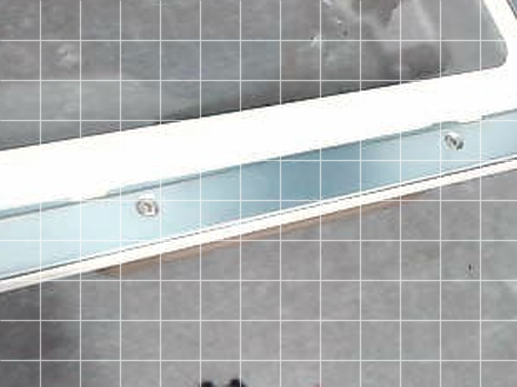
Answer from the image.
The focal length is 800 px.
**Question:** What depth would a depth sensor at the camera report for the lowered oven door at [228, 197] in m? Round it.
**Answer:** 0.25

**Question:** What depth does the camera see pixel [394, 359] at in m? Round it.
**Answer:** 0.30

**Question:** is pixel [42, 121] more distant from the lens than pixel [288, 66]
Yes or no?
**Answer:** No.

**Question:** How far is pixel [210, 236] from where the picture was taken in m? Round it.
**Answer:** 0.24

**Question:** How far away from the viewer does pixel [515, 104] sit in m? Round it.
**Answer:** 0.32

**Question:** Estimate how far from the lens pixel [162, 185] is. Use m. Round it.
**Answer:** 0.25

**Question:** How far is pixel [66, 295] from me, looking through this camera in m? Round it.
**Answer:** 0.26

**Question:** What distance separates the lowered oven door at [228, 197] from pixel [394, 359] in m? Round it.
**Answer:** 0.10

